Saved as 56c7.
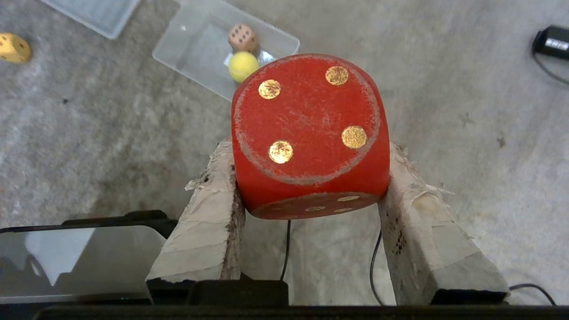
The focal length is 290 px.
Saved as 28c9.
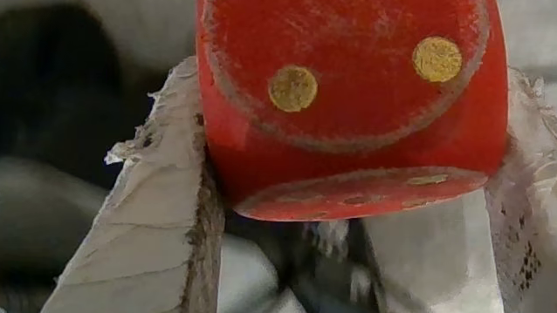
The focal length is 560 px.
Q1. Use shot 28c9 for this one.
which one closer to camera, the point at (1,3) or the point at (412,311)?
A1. the point at (1,3)

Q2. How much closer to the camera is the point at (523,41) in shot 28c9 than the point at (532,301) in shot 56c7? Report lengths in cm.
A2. 9.3 cm

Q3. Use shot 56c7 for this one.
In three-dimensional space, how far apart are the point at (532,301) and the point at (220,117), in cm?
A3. 75.4 cm

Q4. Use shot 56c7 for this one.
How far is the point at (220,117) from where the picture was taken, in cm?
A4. 64.3 cm

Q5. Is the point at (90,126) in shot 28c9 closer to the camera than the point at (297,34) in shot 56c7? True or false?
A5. true

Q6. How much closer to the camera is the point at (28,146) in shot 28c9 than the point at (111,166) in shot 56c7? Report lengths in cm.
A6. 33.1 cm

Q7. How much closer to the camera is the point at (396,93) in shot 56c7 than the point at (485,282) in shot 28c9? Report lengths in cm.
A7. 10.1 cm

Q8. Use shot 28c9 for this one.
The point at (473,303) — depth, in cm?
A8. 75.1 cm

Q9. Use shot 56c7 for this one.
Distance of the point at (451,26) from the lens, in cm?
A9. 61.8 cm

